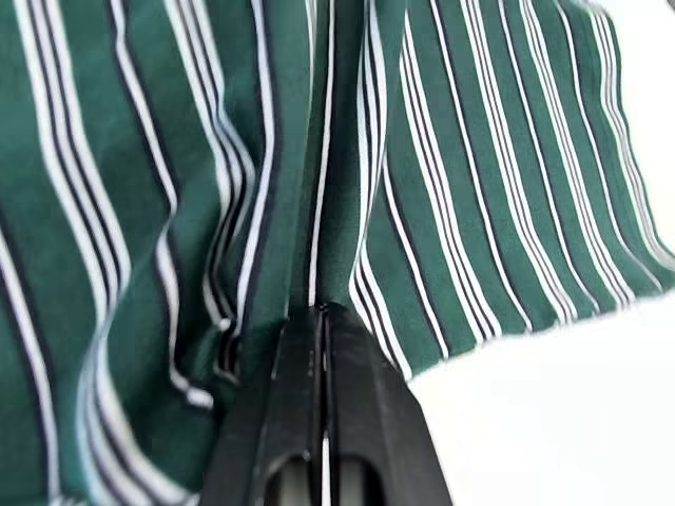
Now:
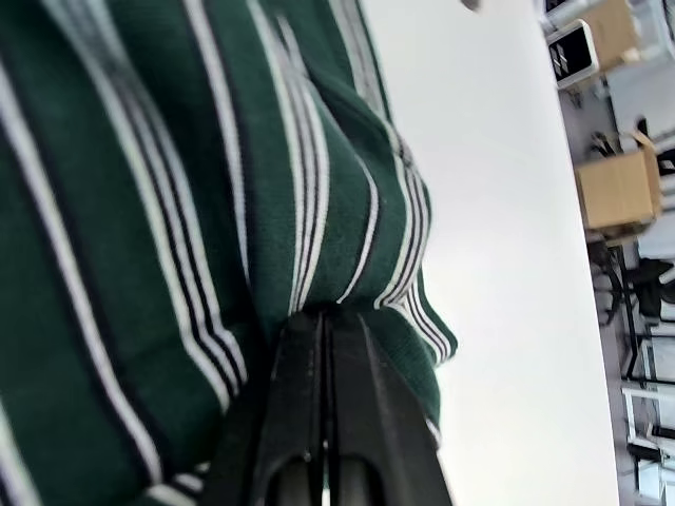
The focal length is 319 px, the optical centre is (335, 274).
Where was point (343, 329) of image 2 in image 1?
on the gripper
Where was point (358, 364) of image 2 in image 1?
on the gripper
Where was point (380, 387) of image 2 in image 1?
on the gripper
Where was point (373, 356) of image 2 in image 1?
on the gripper
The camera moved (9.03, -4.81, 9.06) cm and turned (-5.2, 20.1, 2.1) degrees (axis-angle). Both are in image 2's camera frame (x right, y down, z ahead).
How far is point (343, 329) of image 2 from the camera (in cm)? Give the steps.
Match in image 1: it moves with the camera, so can't triangulate
Depth: about 7.4 cm
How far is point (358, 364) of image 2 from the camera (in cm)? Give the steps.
Match in image 1: it moves with the camera, so can't triangulate
Depth: about 6.6 cm
